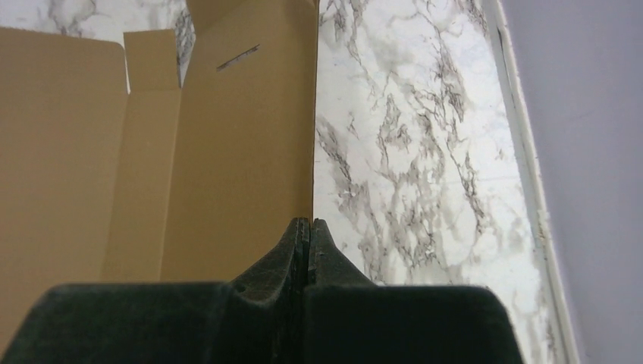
For this image, determine the depth of the point at column 355, row 173. 0.378 m.
Please tell me the depth of the point at column 224, row 321 as seen from the camera. 0.034 m.
is the point at column 581, row 227 nearer to camera compared to the point at column 244, row 198
Write 1 for yes and 0 for no. 0
